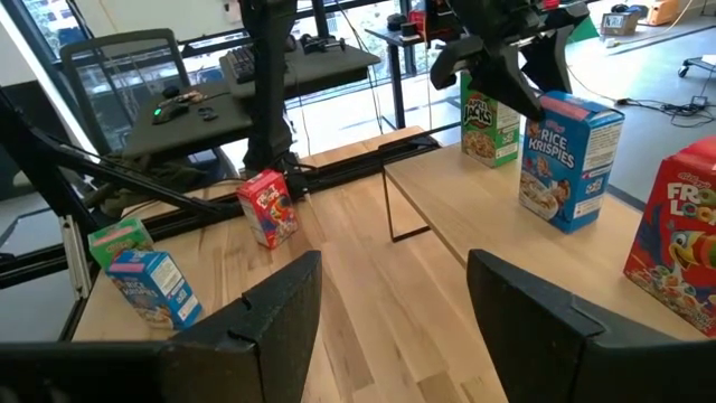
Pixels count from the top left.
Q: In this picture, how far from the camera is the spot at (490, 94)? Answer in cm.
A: About 37.8 centimeters.
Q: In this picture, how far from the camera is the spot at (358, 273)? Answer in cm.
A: About 57.8 centimeters.
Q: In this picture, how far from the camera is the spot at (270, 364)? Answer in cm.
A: About 6.6 centimeters.
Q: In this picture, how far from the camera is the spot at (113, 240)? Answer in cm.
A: About 54.3 centimeters.
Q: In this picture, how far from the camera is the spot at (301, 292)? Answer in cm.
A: About 8.3 centimeters.
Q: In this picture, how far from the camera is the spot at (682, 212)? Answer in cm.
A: About 25.2 centimeters.
